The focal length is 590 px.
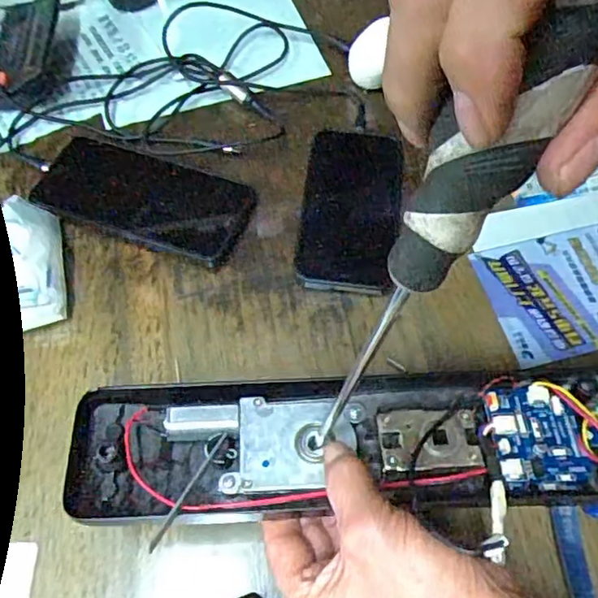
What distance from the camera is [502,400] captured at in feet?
1.12

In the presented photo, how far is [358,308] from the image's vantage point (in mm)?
440

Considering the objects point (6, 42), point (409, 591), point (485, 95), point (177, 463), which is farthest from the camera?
point (6, 42)

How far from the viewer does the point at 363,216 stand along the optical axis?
1.537ft

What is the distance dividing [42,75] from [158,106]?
0.367 ft

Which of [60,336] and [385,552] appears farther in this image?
[60,336]

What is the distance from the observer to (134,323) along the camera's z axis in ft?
1.45

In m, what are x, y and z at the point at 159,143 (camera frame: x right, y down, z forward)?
(-0.120, -0.134, 0.508)

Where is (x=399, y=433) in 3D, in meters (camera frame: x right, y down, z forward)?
(0.055, 0.073, 0.323)

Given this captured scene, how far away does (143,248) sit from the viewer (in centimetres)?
46.3

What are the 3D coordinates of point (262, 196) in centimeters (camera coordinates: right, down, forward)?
(-2.9, -8.3, 47.9)

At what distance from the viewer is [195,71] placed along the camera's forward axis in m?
0.54

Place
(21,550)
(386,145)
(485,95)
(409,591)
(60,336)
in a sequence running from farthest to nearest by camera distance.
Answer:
(386,145) > (60,336) > (21,550) > (409,591) > (485,95)

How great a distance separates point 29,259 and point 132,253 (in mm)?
79

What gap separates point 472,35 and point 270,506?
240 millimetres

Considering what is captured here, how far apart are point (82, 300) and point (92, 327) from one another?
0.085 feet

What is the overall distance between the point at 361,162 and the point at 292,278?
0.12 m

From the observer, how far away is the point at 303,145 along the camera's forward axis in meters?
0.50

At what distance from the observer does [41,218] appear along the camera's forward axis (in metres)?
0.43

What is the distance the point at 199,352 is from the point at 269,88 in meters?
0.26

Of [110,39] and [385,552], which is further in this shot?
[110,39]

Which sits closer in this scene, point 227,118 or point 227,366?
point 227,366

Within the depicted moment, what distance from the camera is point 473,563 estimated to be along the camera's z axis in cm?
23.9
